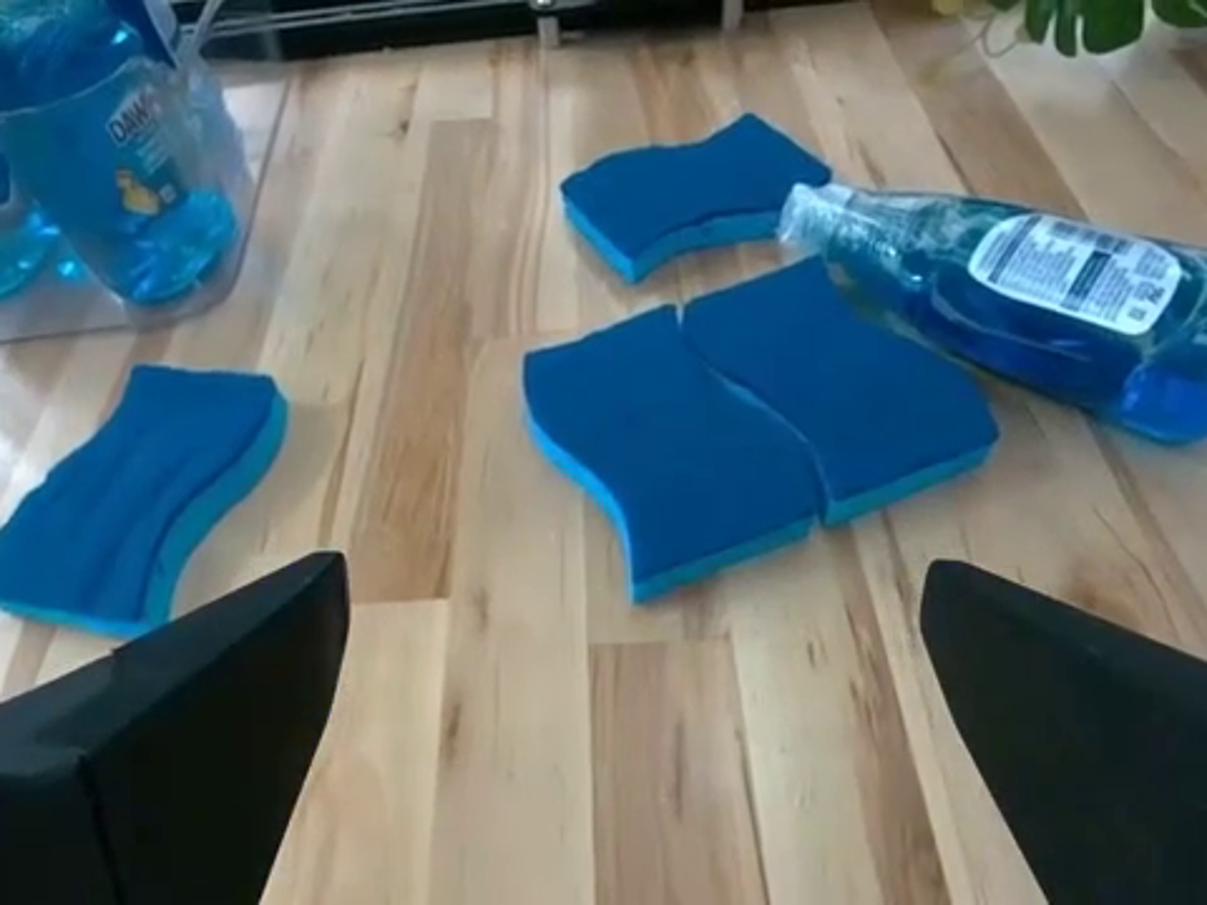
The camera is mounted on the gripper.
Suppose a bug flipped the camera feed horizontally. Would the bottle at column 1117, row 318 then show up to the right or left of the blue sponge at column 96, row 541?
Left.
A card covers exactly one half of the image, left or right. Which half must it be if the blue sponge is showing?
Right.
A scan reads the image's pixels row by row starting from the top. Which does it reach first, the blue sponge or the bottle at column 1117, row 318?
The bottle.
